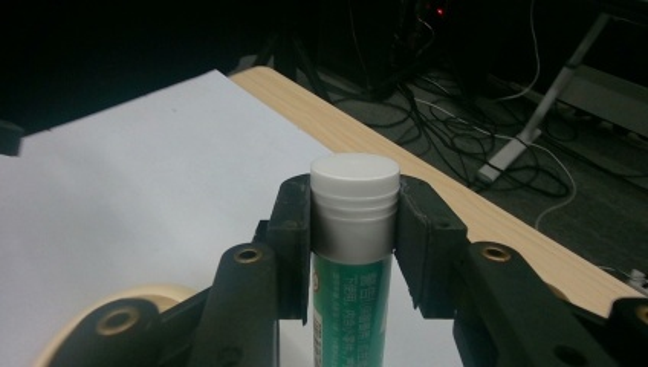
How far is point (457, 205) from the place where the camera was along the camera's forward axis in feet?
1.31

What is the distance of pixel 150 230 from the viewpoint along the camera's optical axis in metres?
0.33

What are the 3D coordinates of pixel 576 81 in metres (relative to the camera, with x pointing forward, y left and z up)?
(1.262, -0.971, 0.387)

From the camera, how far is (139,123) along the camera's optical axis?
0.44 metres

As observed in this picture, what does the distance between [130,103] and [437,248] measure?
514 millimetres

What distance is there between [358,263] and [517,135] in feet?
5.67

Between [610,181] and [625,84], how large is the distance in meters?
0.43

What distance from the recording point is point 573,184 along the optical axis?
1366mm

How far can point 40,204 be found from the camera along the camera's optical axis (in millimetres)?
341

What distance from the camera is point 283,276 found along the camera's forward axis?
75mm

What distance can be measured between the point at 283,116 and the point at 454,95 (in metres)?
1.54

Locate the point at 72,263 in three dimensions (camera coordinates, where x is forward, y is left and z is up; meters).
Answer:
(0.298, 0.227, -0.073)

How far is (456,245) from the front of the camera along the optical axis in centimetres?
7.1

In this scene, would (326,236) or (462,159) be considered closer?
(326,236)

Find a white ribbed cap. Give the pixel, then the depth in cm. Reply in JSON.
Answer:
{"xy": [352, 230], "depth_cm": 8.4}

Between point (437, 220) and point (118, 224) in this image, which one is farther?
point (118, 224)

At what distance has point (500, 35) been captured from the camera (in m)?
1.33
